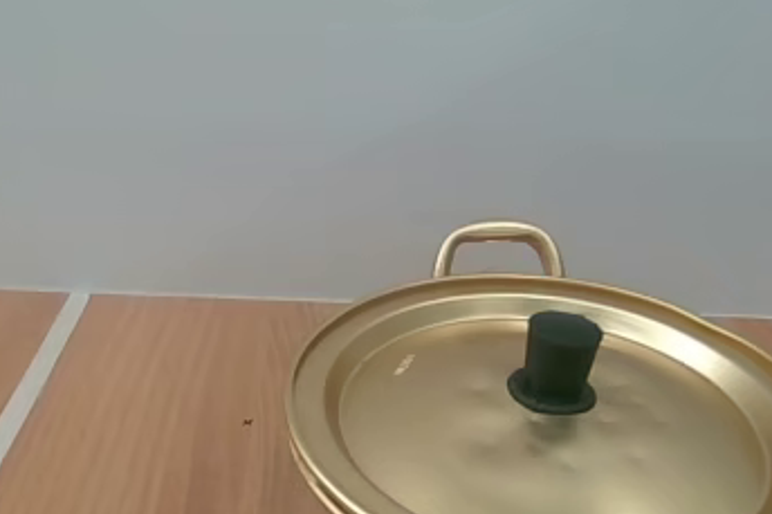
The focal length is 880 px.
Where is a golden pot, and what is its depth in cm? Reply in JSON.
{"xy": [573, 474], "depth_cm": 24.6}
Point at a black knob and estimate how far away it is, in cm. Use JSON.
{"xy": [553, 384], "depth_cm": 26.5}
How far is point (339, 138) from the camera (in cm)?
43.8
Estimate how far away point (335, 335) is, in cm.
31.0
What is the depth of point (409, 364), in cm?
30.2
